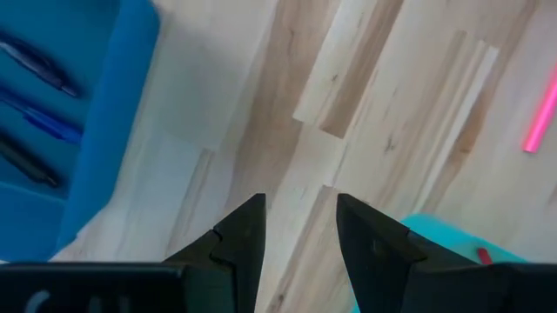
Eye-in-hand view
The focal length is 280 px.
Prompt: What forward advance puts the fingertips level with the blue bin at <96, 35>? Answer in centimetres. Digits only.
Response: 12.6

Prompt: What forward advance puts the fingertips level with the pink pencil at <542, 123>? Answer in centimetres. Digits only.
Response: 13.4

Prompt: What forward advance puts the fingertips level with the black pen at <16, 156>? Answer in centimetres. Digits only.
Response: 9.8

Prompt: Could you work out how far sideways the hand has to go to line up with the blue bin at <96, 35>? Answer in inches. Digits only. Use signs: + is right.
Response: -5.7

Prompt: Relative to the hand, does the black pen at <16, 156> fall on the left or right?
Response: left

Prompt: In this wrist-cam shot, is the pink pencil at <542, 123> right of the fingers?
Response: yes

